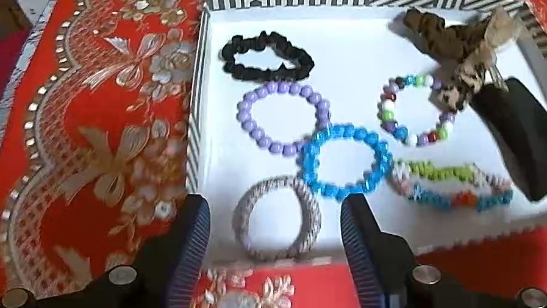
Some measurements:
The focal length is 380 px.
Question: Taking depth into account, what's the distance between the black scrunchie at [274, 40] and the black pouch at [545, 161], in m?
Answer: ~0.247 m

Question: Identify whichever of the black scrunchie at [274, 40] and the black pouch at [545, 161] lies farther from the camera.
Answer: The black scrunchie is farther.

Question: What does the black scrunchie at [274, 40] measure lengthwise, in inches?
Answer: Roughly 2.9 in.

